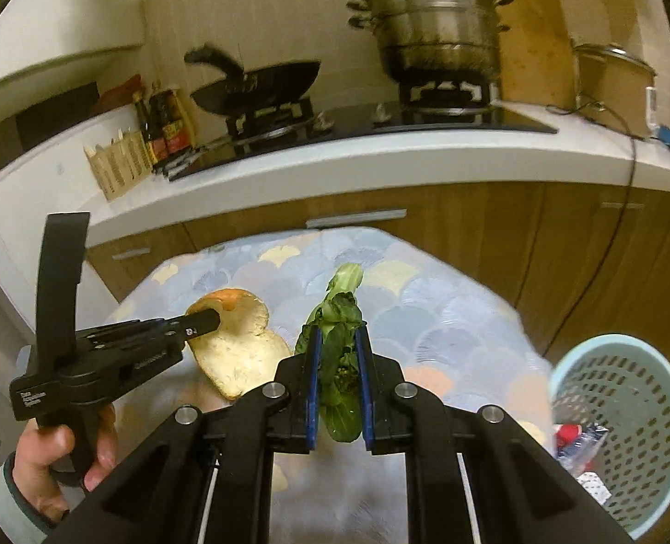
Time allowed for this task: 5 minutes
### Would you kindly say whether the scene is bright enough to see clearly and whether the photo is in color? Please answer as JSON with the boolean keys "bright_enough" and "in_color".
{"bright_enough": true, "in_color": true}

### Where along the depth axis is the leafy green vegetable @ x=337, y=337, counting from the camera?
123 mm

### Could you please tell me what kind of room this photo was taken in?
A home kitchen

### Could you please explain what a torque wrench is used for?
A torque wrench is used to tighten a bolt or nut to a specific torque.

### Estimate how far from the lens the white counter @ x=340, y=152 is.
352 mm

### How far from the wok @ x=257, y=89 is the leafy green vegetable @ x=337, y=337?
525 mm

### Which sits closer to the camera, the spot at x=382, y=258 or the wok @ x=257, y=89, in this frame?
The spot at x=382, y=258

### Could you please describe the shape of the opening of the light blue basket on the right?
Round

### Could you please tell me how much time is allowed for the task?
5 minutes

